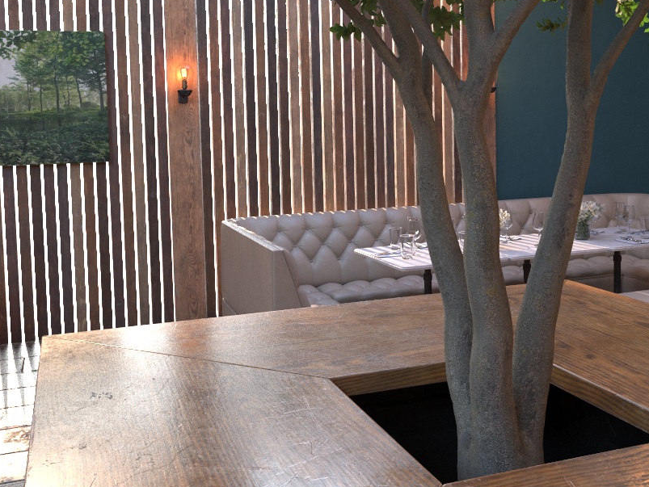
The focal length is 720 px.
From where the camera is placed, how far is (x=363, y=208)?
6256mm

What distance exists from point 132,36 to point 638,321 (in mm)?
4461

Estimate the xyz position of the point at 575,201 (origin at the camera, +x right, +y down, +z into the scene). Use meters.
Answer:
(0.50, -0.09, 1.46)

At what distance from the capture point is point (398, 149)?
6.29 m

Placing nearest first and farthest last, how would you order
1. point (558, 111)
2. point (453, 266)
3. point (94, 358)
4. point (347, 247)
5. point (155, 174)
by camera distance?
point (453, 266), point (94, 358), point (155, 174), point (347, 247), point (558, 111)

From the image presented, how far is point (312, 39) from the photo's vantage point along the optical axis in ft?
19.3

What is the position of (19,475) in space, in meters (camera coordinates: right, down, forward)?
(-1.41, 1.07, 3.38)

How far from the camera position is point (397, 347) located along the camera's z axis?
187 centimetres

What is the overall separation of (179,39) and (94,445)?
468 centimetres

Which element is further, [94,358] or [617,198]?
[617,198]

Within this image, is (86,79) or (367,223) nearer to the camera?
(86,79)

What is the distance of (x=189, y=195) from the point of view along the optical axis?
5713mm

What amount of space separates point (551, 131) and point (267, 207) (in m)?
2.91

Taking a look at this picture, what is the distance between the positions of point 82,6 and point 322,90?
2.04 m

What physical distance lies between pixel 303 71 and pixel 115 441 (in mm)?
4901

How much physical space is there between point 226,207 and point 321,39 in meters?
1.63

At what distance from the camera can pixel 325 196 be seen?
6.14 m

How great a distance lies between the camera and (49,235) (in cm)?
540

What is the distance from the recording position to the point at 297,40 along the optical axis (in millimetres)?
5838

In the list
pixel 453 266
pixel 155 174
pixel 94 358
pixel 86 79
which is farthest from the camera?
pixel 155 174

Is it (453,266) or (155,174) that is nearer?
(453,266)

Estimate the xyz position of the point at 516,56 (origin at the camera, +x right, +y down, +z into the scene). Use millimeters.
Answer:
(1793, -1753, 6619)

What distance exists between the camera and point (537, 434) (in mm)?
1487
